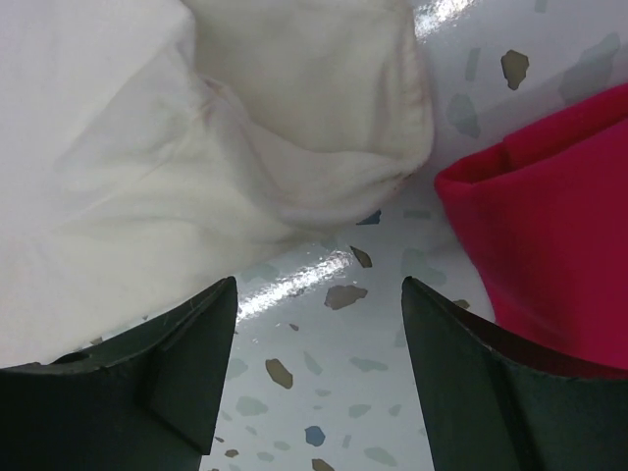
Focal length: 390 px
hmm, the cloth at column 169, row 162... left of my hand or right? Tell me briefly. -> Left, I think.
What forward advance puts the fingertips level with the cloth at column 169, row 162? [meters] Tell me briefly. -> Approximately 0.042 meters.
